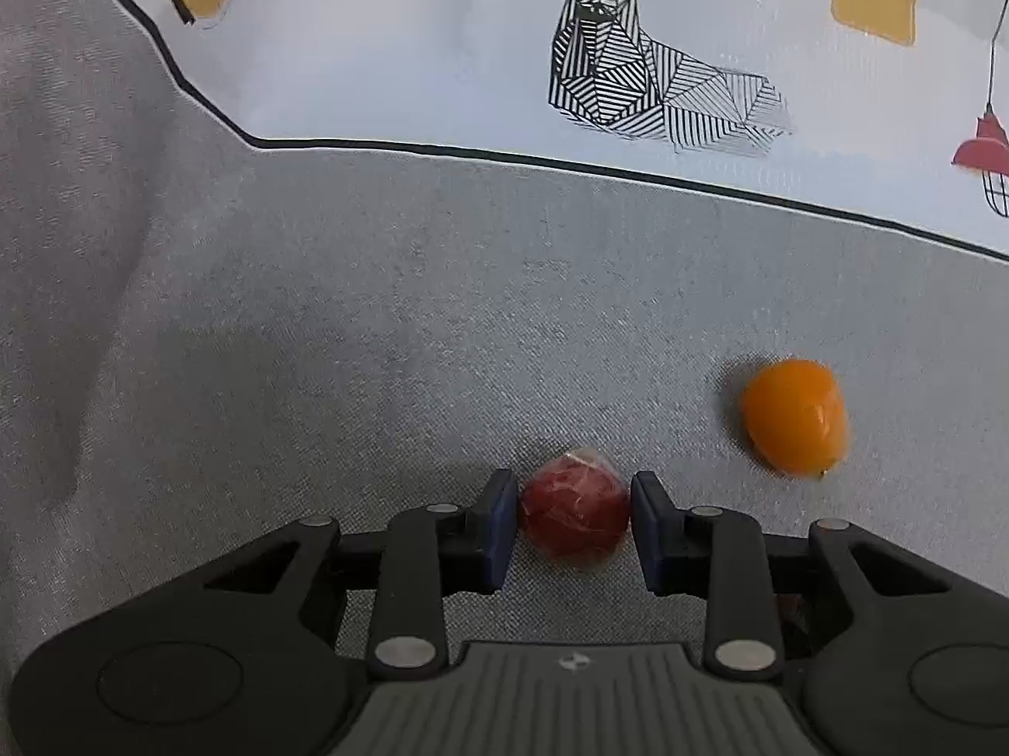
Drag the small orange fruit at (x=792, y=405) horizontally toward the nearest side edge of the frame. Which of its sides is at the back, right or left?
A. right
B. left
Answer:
B
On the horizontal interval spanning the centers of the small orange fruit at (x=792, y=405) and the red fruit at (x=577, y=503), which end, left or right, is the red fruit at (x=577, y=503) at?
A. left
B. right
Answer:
A
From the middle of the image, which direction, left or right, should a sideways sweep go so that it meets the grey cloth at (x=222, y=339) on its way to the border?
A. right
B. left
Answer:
B
